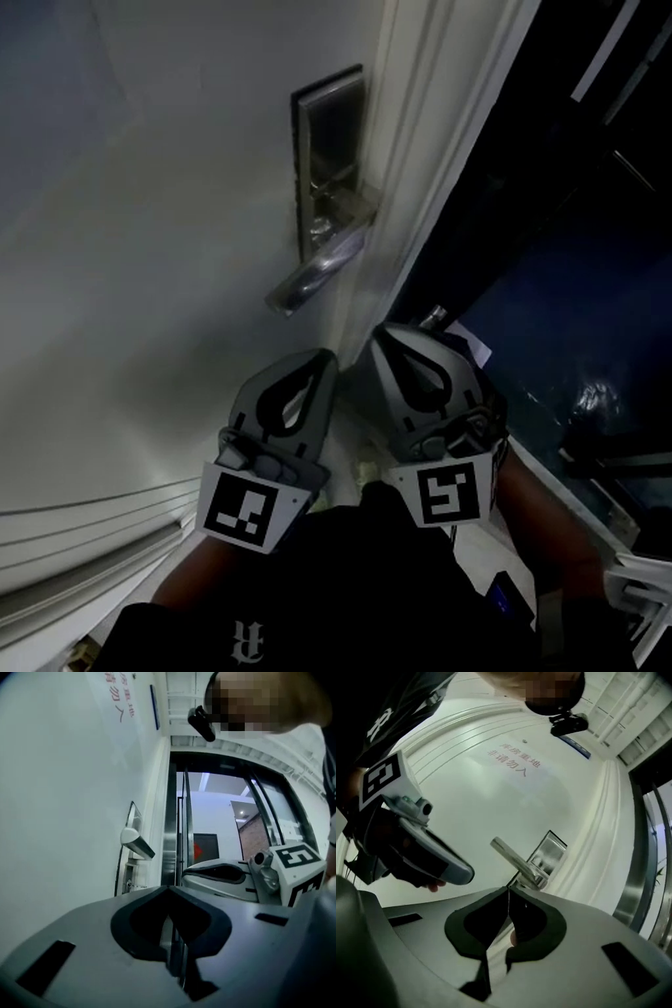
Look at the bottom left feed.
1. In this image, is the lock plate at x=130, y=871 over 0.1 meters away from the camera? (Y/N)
Y
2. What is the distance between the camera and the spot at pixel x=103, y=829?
It's about 0.144 meters away.
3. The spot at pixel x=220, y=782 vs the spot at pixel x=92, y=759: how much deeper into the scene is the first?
3.274 meters.
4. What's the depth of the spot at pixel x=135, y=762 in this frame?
Depth: 0.231 meters.
